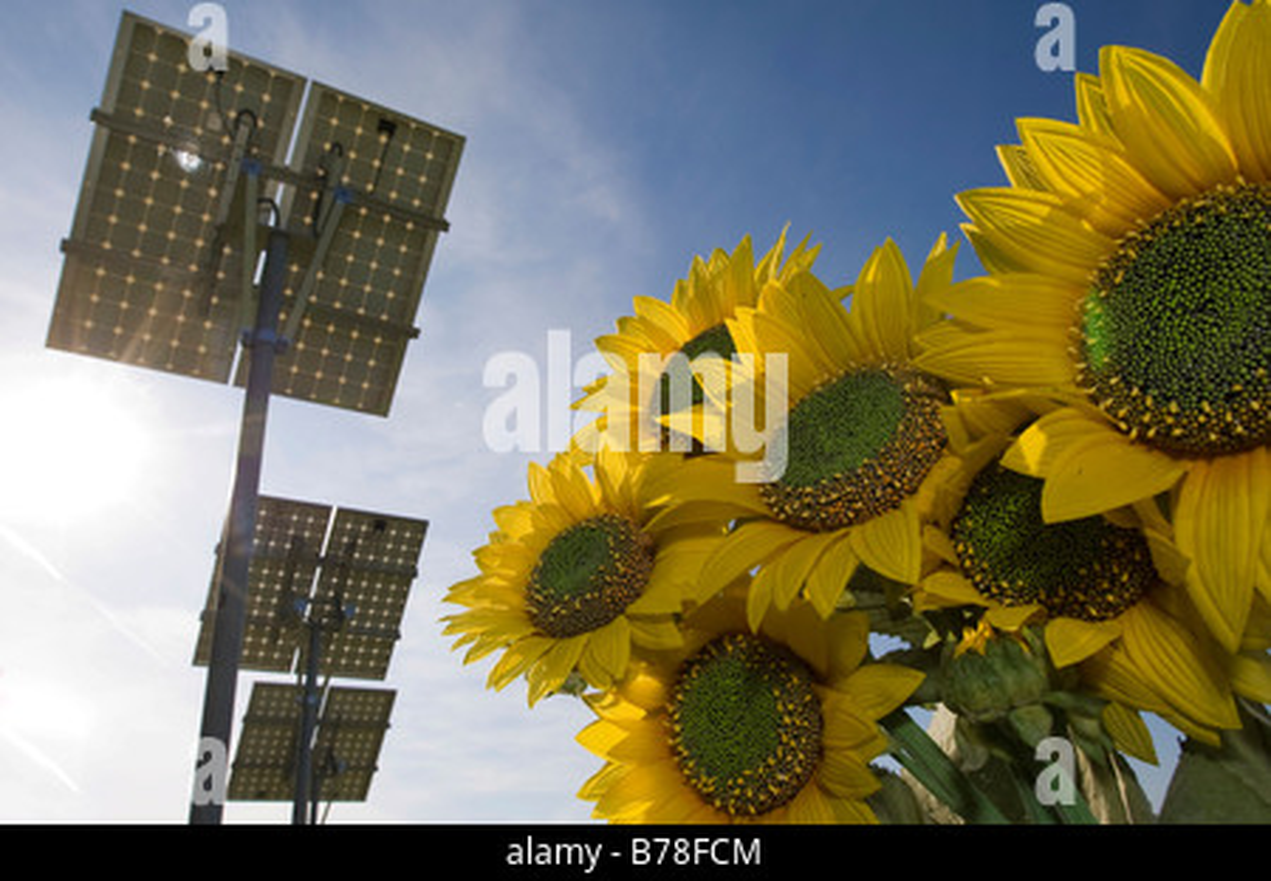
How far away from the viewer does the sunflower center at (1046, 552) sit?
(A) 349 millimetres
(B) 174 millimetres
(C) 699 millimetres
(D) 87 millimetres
C
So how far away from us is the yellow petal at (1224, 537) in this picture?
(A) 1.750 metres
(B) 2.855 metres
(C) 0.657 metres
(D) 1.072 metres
C
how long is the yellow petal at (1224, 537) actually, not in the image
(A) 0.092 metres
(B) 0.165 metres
A
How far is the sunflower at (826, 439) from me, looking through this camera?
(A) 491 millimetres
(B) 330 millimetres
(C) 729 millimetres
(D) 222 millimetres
C
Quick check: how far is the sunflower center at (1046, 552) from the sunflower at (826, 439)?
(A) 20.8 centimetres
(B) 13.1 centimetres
B
